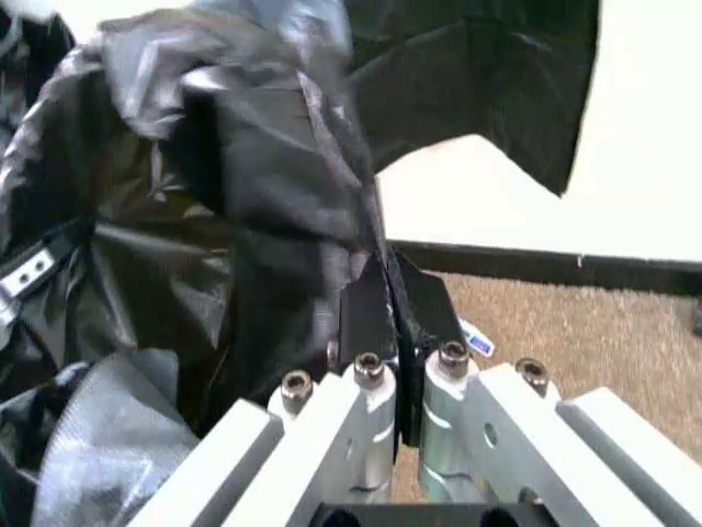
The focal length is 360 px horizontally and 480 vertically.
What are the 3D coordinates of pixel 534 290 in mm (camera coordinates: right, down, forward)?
(310, 32, 574)

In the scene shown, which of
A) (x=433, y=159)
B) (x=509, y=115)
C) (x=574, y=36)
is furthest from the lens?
(x=433, y=159)

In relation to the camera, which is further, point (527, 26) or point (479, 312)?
point (479, 312)

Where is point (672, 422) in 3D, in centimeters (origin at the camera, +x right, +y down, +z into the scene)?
(41.4, 14.9, 43.9)

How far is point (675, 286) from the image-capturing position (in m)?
0.502

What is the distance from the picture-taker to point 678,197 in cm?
42.4

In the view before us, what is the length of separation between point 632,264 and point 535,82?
0.317m

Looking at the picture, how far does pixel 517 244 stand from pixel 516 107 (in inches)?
9.03

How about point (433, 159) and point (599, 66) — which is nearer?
point (599, 66)

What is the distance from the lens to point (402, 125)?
45.7 cm

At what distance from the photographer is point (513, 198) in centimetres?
50.6

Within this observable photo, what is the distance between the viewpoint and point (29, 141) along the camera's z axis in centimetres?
20.9

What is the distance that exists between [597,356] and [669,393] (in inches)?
3.26

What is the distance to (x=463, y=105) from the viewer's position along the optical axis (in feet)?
1.428

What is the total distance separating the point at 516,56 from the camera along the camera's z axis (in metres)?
0.341

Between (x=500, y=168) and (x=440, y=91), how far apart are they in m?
0.128

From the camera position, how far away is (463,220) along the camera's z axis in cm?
56.2

